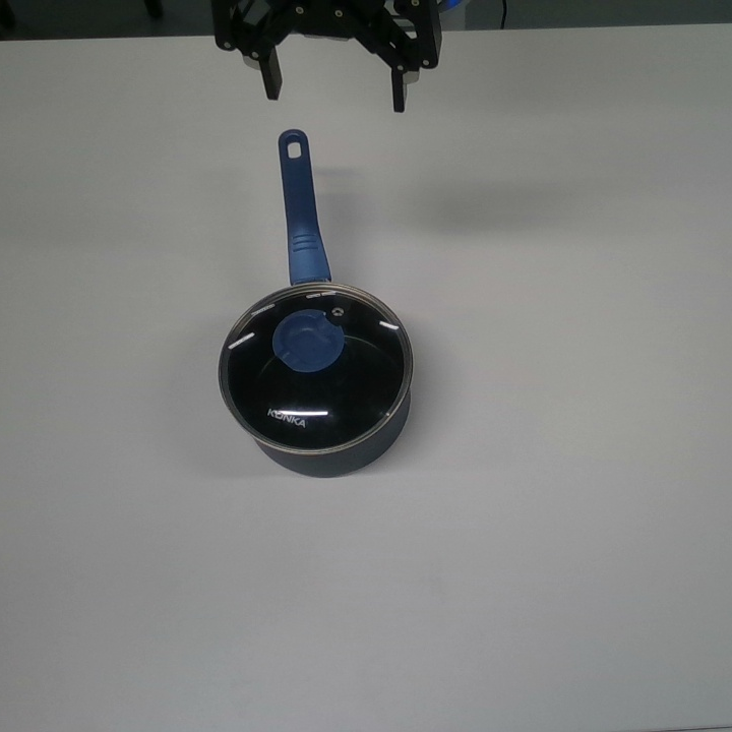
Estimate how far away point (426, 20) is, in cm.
58.3
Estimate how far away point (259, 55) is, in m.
0.62
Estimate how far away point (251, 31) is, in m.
0.62
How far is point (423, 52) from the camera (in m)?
0.60
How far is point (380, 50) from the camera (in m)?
0.60
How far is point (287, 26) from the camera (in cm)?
59.2
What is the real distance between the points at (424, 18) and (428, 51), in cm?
2.5
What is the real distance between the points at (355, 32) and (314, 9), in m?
0.03
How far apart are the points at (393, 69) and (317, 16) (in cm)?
6.1
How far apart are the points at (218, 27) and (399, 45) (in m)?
0.12
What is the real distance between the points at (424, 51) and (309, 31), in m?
0.08
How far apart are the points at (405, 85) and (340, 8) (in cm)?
8.0
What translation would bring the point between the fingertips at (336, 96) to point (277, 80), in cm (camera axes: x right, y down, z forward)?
-4.2, -0.9, -0.6
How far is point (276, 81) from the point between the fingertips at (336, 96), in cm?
4.4
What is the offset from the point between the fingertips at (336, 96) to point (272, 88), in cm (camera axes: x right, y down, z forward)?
-4.3, -0.2, -1.2
